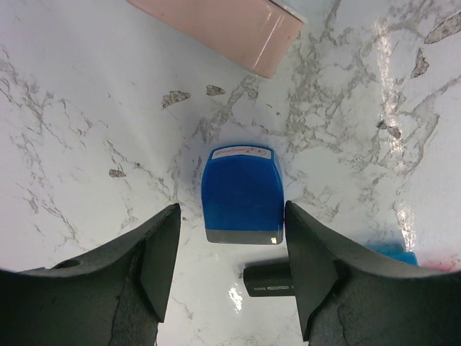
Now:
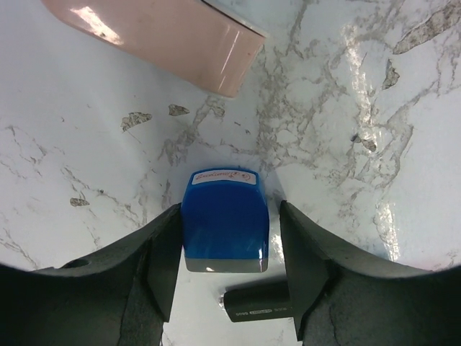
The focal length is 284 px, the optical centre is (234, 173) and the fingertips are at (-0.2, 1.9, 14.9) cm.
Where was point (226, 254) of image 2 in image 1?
[242, 226]
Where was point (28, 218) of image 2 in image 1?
[70, 186]
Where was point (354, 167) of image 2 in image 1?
[377, 153]
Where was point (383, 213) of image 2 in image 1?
[403, 200]
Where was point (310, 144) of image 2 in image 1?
[336, 128]
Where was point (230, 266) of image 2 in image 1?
[246, 238]
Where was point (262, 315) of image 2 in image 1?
[279, 291]
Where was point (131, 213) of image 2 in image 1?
[163, 186]
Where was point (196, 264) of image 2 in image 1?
[215, 236]
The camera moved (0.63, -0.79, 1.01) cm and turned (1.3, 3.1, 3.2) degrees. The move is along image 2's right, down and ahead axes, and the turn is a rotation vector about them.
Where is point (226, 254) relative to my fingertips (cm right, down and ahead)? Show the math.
In image 1: (242, 226)
Lens distortion: small
With the camera's turn undone = (242, 226) rotated by (-1.3, -3.1, -3.2) degrees = (230, 233)
Parallax in y = 233 - 254 = -21 px
Pixels from centre = 233 - 173 = 60 px
Depth = (focal length · move down - pixels from centre · move ahead) / parallax = (284 · (-0.79) - 60 · 1.01) / (-21) = (-224.36 - 60.6) / (-21) = -284.96 / (-21) = 13.6 cm
Right of the camera = (x - centre x) · depth / focal length = (226 - 234) · 13.6 / 284 = -0.4 cm
Down from the camera = (y - centre y) · depth / focal length = (254 - 173) · 13.6 / 284 = 3.9 cm
From the fingertips = (right, down, depth) - fingertips = (-0.4, 3.9, 13.6) - (-0.2, 1.9, 14.9) = (-0.2, 2.0, -1.3) cm
If I closed now, would that point be between the fingertips? yes
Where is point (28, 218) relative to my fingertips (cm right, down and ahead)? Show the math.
In image 1: (70, 186)
Lens distortion: small
With the camera's turn undone = (70, 186) rotated by (-1.3, -3.1, -3.2) degrees = (50, 203)
Parallax in x = 50 - 28 = 22 px
Pixels from centre = 50 - 234 = -184 px
Depth = (focal length · move right - pixels from centre · move ahead) / parallax = (284 · 0.63 - (-184) · 1.01) / 22 = (178.92 - (-185.84)) / 22 = 364.76 / 22 = 16.6 cm
Right of the camera ≈ -12.2 cm
Down from the camera ≈ 2.6 cm
From the fingertips = (right, down, depth) - fingertips = (-12.2, 2.6, 16.6) - (-0.2, 1.9, 14.9) = (-12.0, 0.7, 1.7) cm
If I closed now, would that point be between the fingertips? no
